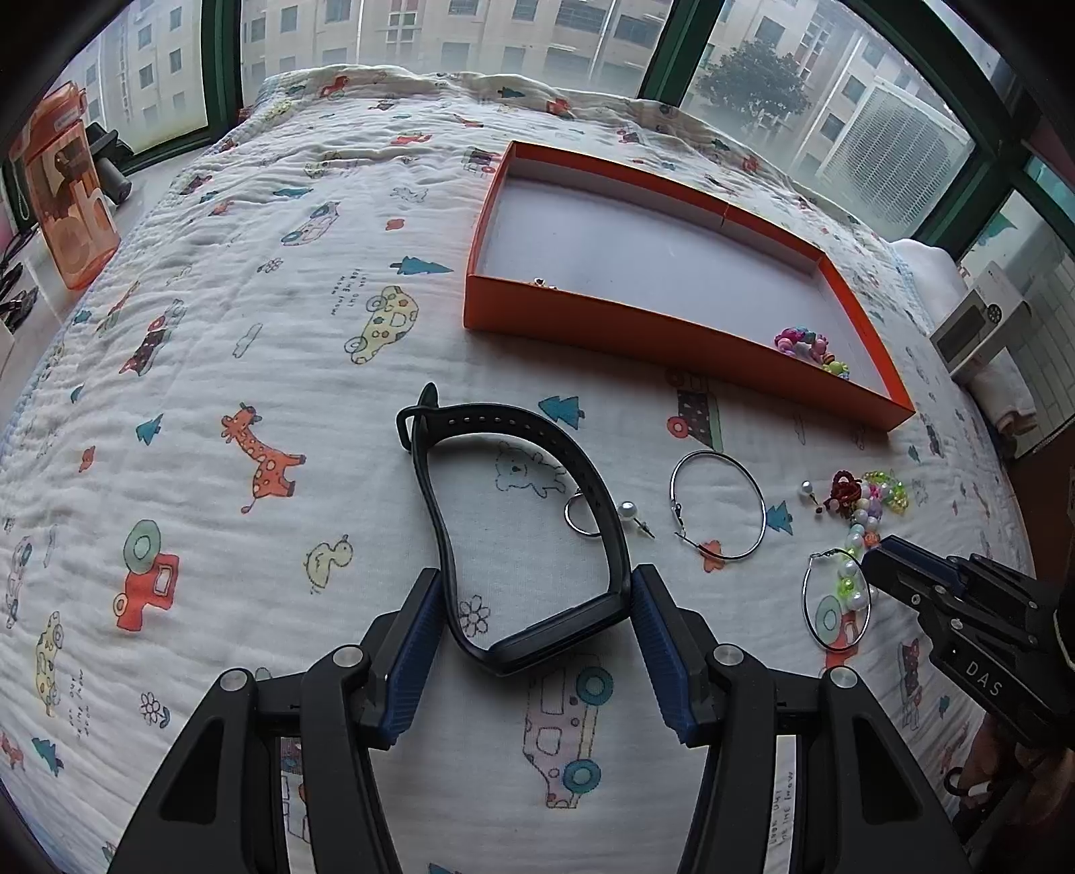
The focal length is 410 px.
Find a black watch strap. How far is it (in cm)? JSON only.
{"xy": [557, 632], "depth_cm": 10.8}
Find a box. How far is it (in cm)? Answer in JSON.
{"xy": [666, 274], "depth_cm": 23.2}
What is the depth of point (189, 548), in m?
0.11
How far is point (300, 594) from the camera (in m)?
0.11
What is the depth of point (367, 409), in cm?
15.0
